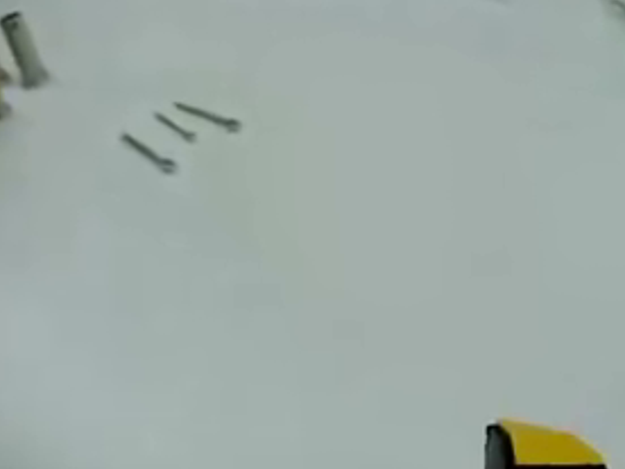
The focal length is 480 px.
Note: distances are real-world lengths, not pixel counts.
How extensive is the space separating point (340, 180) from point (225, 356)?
0.12m

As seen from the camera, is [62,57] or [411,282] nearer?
[411,282]

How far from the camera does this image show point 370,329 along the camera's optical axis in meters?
0.20

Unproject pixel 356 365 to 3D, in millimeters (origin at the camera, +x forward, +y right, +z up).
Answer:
(193, 20, -54)

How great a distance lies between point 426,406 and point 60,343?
0.16 m

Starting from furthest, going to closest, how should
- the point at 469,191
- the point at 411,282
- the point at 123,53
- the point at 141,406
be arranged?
the point at 123,53, the point at 469,191, the point at 411,282, the point at 141,406

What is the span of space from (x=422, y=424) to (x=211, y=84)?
0.856 feet

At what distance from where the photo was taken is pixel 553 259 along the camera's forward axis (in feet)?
0.75

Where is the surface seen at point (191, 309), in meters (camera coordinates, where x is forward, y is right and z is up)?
(0.210, -0.054, -0.034)

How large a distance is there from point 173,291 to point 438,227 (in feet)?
0.44

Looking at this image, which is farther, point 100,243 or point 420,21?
point 420,21

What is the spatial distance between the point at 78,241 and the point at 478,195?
0.717 ft

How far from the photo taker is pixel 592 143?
11.27 inches

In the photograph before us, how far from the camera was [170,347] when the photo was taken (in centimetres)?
19.7

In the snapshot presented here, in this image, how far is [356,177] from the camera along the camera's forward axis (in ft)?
0.86

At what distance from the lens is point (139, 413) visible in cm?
17.7

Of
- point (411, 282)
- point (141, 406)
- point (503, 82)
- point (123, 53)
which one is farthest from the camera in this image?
point (123, 53)

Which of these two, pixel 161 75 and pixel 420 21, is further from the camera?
pixel 420 21

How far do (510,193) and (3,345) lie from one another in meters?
0.28

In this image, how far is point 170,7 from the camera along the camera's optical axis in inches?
16.60

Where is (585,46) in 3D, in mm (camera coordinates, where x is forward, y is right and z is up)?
(378, 269, 168)

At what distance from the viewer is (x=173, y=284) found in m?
0.22

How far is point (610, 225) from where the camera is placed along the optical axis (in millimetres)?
241
